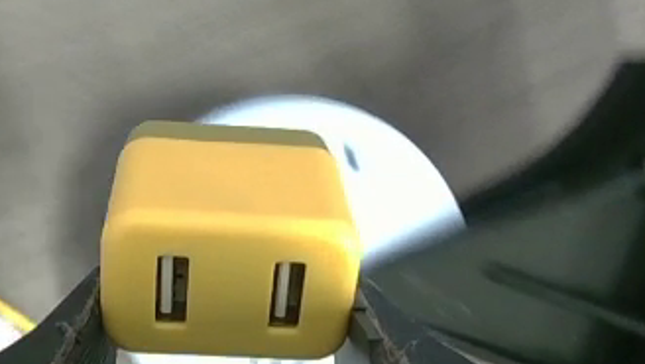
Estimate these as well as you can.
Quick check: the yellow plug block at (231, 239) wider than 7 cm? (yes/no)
no
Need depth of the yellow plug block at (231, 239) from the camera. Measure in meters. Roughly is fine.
roughly 0.12 m
